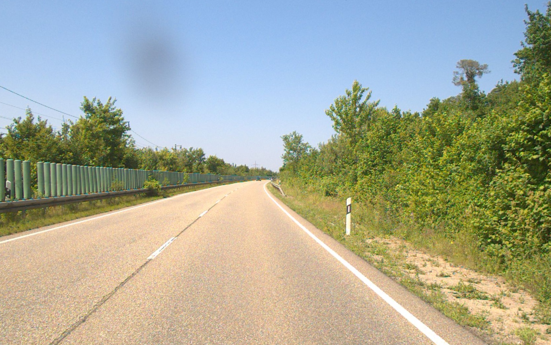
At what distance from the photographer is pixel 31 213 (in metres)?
19.0

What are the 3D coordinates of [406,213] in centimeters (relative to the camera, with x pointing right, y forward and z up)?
(427, 1873, -129)

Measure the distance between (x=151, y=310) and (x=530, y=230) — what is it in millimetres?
8098

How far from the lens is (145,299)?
7.07 metres

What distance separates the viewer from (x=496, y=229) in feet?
41.0

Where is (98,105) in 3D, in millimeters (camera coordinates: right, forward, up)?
(-12844, 40906, 4627)

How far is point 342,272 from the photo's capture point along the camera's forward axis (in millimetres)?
9577

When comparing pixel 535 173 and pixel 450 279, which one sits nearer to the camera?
pixel 450 279

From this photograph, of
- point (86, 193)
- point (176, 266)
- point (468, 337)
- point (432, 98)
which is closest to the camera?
point (468, 337)

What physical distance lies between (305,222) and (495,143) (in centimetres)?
780

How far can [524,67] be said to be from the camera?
36.0 metres

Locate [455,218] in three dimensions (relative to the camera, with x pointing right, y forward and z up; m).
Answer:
(4.78, 15.29, -1.17)

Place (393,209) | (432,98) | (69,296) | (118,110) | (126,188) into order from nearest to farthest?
(69,296), (393,209), (126,188), (118,110), (432,98)

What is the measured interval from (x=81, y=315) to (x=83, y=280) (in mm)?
2109

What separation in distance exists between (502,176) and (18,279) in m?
10.4

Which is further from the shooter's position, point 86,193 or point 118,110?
point 118,110

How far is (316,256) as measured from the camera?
11.6 meters

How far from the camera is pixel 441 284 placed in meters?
9.09

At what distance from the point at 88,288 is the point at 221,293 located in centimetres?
183

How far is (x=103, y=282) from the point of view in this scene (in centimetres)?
802

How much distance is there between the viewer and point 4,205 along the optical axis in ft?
52.6

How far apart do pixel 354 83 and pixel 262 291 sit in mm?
25196

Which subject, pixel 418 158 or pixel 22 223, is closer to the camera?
pixel 22 223
